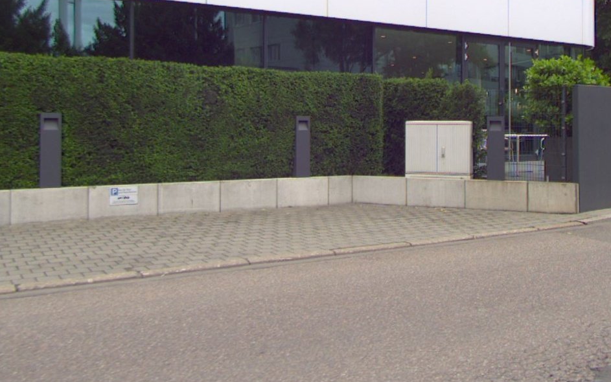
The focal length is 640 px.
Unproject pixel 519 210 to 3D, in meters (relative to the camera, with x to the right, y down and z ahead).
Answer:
(3.26, 0.29, 9.67)

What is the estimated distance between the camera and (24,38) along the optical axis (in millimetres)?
29592

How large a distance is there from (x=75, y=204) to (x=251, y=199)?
2.69 m

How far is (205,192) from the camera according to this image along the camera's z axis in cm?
1007

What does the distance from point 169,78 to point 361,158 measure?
143 inches

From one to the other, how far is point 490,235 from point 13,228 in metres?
5.94

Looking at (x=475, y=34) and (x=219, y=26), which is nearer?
(x=475, y=34)

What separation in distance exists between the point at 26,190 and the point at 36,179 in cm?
19

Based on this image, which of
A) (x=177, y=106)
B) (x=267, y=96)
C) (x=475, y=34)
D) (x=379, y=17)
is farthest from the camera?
(x=475, y=34)

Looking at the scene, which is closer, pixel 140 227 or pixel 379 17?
pixel 140 227

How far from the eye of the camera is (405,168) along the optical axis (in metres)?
11.0

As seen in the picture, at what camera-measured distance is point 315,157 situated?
1107 cm

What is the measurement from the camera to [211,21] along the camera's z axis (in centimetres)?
3090

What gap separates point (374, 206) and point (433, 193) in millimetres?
1155

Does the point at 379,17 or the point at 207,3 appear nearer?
the point at 207,3

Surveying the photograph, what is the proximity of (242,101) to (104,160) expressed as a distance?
2311mm

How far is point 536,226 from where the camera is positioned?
28.2 ft

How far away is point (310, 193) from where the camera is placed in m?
11.0

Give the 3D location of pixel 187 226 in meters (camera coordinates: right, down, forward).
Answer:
(-1.49, 0.43, 8.22)

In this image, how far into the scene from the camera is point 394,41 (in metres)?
35.1

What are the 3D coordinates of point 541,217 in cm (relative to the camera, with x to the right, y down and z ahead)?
(332, 36, 893)

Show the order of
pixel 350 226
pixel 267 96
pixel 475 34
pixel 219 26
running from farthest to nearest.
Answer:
pixel 219 26 > pixel 475 34 > pixel 267 96 > pixel 350 226

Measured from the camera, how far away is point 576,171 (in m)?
9.87
